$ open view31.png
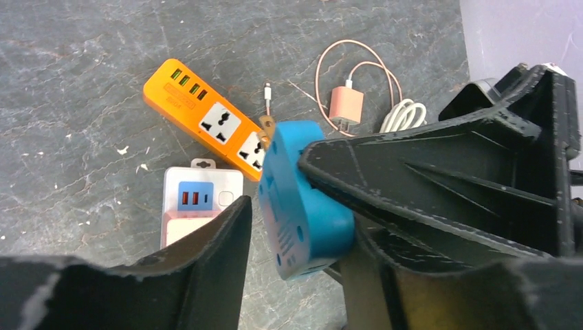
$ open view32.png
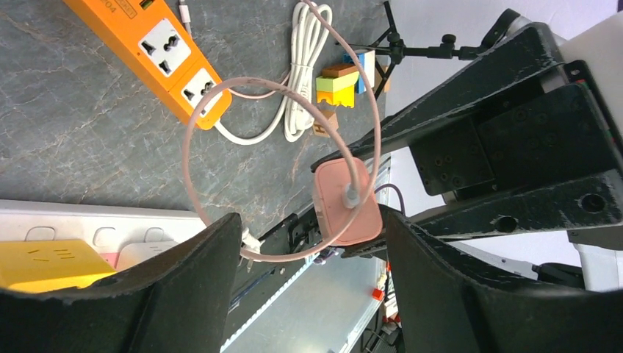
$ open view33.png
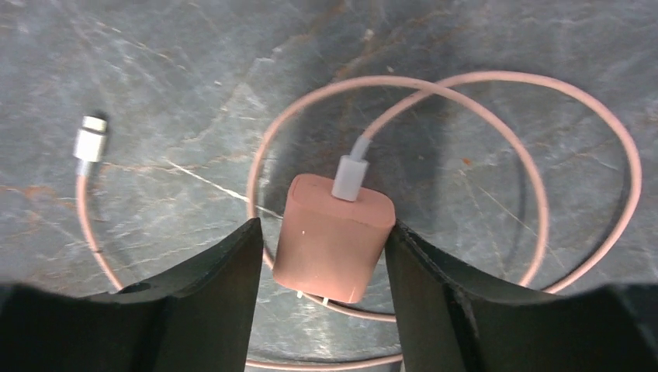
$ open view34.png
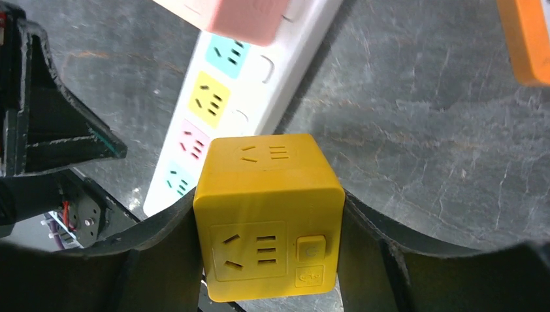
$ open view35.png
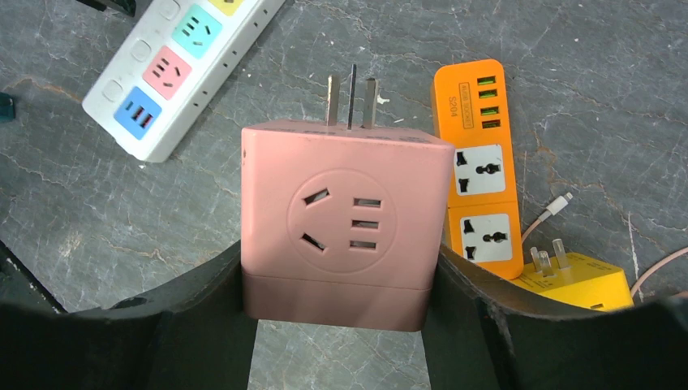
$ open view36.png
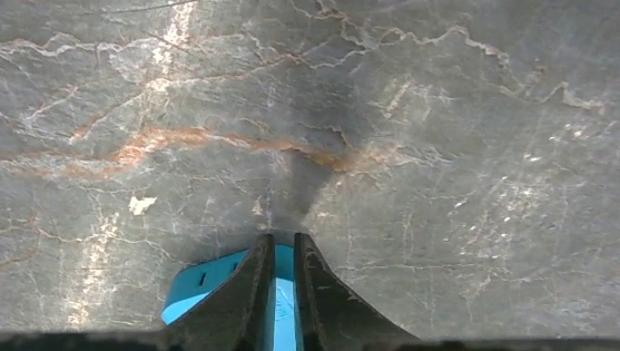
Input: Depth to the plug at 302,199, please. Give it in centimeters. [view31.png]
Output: about 10.1 cm
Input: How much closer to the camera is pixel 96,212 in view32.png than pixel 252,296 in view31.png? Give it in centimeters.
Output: 10.7 cm
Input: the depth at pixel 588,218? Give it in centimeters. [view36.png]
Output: about 15.7 cm
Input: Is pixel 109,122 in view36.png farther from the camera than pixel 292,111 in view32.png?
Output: no
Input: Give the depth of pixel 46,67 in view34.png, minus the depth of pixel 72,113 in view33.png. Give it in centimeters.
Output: 3.2 cm
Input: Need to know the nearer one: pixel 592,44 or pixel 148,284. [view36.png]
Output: pixel 592,44
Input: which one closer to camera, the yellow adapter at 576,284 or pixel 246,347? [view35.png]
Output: pixel 246,347
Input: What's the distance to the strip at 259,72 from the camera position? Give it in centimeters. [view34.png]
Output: about 19.0 cm
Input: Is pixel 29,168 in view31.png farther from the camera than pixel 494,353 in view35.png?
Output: yes
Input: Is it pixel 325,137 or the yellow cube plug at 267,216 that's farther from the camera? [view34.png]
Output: pixel 325,137
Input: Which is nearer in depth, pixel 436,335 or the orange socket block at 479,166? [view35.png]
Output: pixel 436,335
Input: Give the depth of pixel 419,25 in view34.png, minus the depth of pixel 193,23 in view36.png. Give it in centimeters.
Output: 4.4 cm
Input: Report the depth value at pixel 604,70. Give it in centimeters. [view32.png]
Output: about 13.7 cm
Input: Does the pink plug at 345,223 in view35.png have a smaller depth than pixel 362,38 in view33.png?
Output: yes
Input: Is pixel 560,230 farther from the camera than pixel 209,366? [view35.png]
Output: yes
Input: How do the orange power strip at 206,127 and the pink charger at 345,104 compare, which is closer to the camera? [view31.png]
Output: the orange power strip
